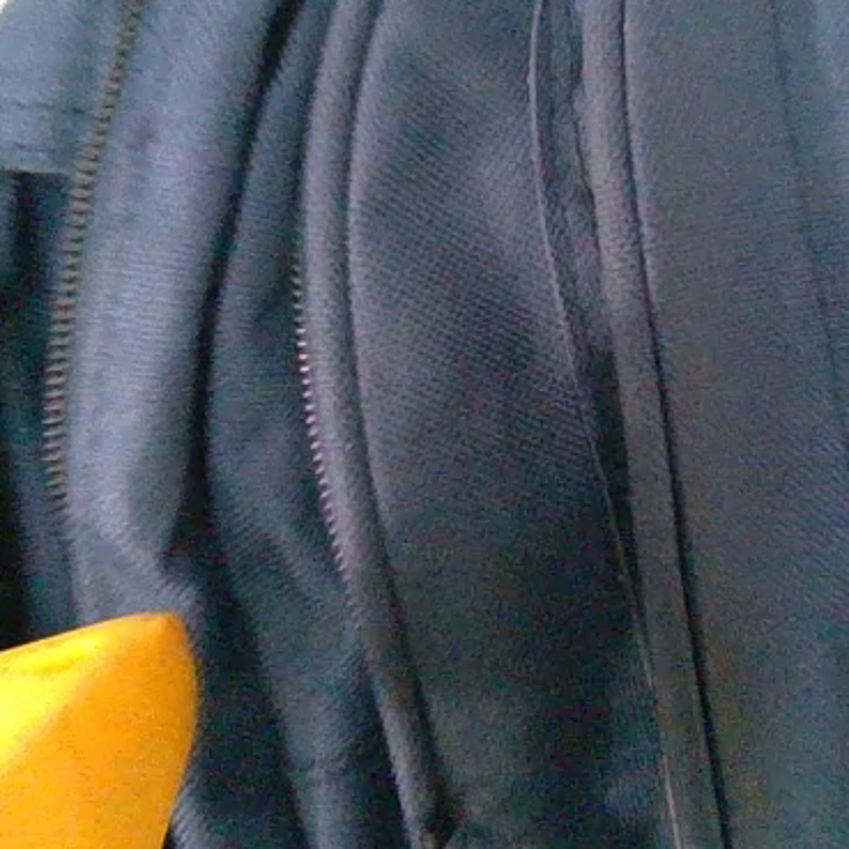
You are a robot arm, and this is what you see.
**Question:** Is the student bag @ x=721, y=217 sitting left or right of the fingertips?
**Answer:** right

**Question:** vertical distance from gripper axis to the student bag @ x=721, y=217 (tool frame) (centimetres)?
**Answer:** 3.6 cm up

**Question:** How far ahead, along the approach direction, is the student bag @ x=721, y=217 from the gripper fingers (centimetres)?
**Answer:** 3.4 cm

